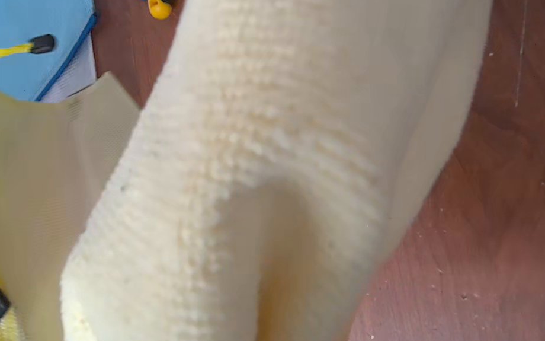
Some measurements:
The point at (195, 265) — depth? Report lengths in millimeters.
I'd say 60 millimeters.

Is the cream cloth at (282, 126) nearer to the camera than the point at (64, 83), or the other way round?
The cream cloth at (282, 126) is nearer.

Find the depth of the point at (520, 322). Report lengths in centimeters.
It's about 25.5 centimeters away.

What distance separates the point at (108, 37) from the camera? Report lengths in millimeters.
Roughly 420 millimeters from the viewpoint.

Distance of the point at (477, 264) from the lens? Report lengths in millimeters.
Estimated at 264 millimeters.

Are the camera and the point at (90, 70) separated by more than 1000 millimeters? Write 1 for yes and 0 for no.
0

